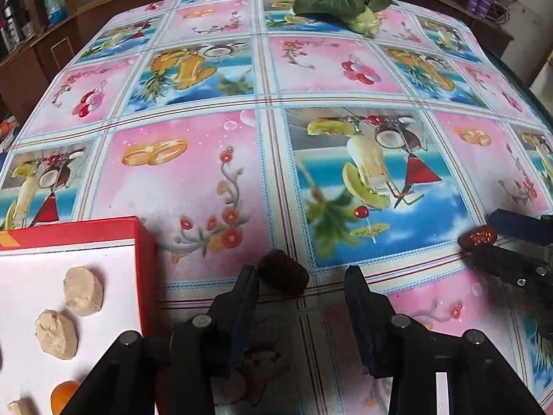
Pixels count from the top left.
Between the green leafy vegetable near (343, 3) and the dark red date near (284, 271), what's the distance? Roughly is fine. -> around 33 cm
Seen from the camera, which is farther off, the green leafy vegetable near (343, 3) or the dark red date near (284, 271)? -> the green leafy vegetable
For a 5.3 cm opening, is the dark red date near (284, 271) narrow enough? -> yes
